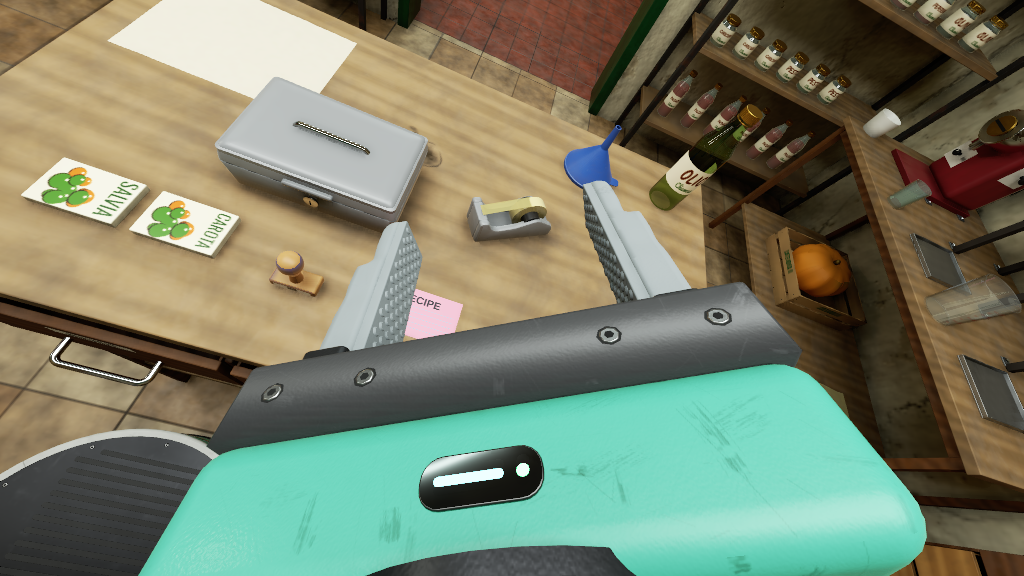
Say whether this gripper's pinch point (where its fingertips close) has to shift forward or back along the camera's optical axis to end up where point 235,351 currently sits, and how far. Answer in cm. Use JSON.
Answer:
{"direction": "forward", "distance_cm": 31.0}

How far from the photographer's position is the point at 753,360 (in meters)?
0.063

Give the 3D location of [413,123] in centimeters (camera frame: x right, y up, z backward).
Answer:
(-19.2, 32.0, -72.1)

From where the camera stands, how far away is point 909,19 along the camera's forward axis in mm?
1430

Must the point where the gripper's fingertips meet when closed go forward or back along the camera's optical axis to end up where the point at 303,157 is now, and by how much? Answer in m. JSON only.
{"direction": "forward", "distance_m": 0.361}

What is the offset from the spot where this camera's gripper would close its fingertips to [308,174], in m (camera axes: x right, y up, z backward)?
(-0.277, 0.129, -0.355)

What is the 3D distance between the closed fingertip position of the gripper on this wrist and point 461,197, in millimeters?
547

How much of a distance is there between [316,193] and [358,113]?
15.7 centimetres

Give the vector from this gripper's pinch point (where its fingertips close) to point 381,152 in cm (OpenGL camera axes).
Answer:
(-19.4, 17.9, -40.7)

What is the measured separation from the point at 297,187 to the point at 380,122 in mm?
169

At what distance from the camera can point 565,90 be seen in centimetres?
236.2

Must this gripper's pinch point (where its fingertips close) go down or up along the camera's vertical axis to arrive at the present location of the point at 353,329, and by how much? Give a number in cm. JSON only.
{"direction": "down", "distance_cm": 4.1}

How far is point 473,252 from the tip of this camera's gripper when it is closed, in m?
0.487

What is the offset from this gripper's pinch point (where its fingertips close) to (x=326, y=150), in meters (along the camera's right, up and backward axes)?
(-0.264, 0.171, -0.378)

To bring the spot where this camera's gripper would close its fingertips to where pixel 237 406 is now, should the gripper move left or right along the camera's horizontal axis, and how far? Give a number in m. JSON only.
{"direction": "left", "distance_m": 0.051}

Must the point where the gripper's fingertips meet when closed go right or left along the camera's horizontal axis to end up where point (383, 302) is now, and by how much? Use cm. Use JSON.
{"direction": "left", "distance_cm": 3.6}

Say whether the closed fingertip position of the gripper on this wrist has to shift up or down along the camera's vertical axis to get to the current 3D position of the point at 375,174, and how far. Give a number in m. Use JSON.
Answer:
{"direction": "up", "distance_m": 0.139}

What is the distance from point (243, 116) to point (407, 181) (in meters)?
0.236

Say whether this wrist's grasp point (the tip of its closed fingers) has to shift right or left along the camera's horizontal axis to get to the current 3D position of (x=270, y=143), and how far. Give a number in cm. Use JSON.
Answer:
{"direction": "left", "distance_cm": 33.0}

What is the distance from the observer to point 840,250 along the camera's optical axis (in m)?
2.090
